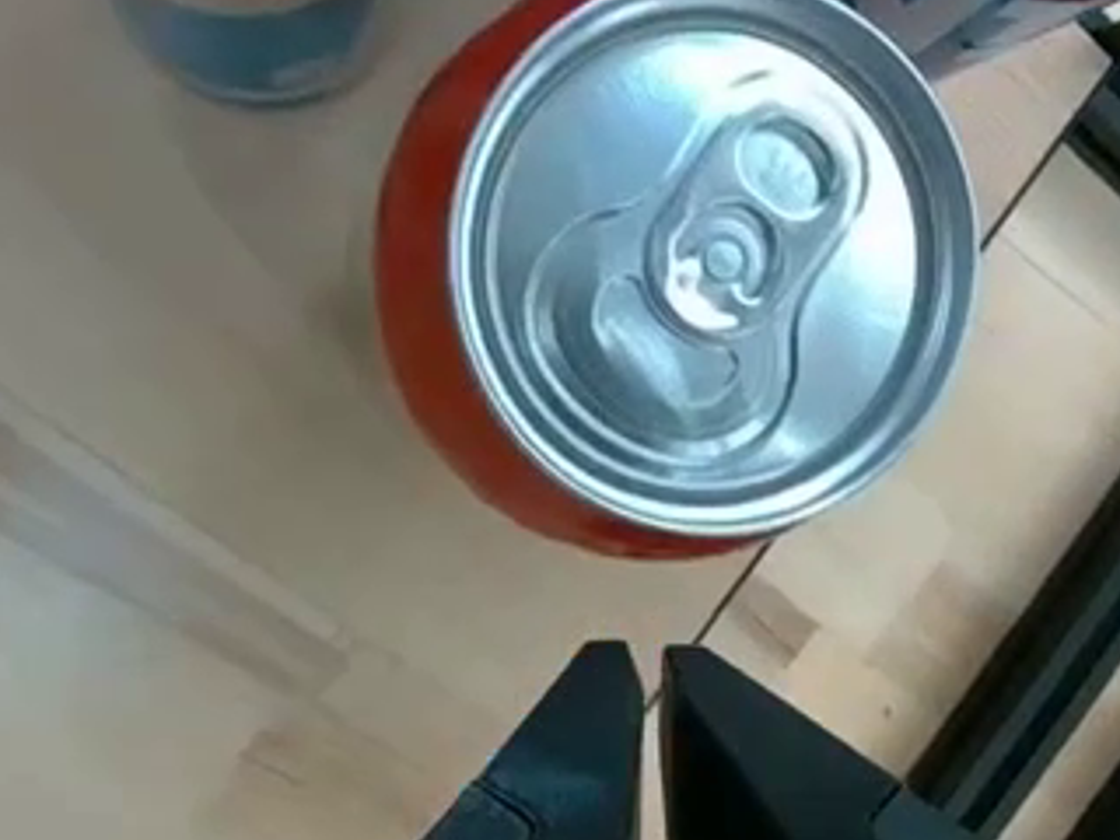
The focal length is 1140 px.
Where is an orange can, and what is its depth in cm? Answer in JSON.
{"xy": [677, 204], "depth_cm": 11.0}
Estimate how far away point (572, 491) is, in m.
0.110
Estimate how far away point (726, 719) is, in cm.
8.6
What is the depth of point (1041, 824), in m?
0.318
